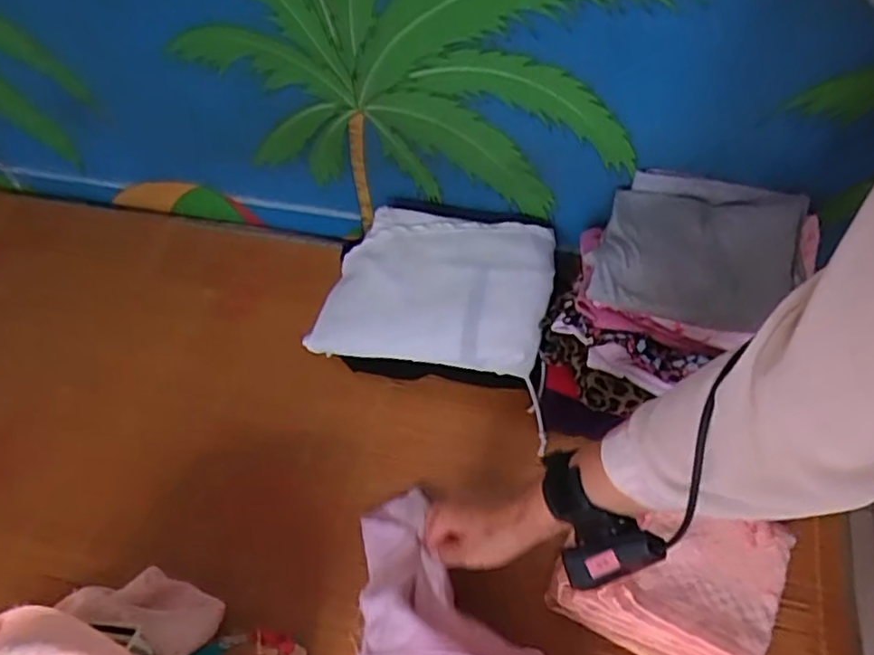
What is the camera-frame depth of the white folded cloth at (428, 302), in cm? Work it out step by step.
Edge pixels: (333, 286), (546, 310)
Actual size across the line of sight ~ 23.5 cm
Size in the image = sqrt((546 - 333)**2 + (310 - 286)**2) = 214 px
Focal length ~ 670 px
Distance = focal length * actual size / size in the image = 670 * 23.5 / 214 = 73.6 cm
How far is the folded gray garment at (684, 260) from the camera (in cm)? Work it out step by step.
Edge pixels: (593, 255), (797, 255)
Actual size across the line of sight ~ 19.8 cm
Size in the image = 797 - 593 = 204 px
Distance = focal length * actual size / size in the image = 670 * 19.8 / 204 = 65.0 cm
